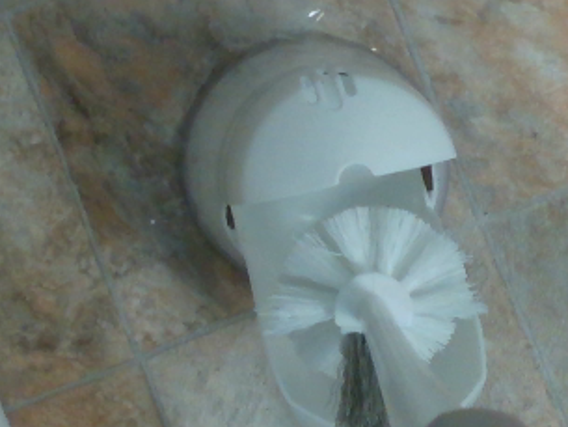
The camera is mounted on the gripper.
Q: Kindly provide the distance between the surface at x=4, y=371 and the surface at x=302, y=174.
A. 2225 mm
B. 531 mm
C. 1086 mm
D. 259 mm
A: D.
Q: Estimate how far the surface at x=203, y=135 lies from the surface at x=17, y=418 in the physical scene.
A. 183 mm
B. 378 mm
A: A.
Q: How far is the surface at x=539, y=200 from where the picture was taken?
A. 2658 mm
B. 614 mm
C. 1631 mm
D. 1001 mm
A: B.
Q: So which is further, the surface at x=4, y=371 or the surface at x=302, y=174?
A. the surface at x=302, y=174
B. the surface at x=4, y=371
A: B.
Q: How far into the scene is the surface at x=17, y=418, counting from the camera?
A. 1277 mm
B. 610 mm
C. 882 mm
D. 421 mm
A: B.
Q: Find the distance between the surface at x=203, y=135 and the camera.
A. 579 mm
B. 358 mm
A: A.
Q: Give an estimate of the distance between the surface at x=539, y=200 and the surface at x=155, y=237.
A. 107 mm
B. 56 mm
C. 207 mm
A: C.
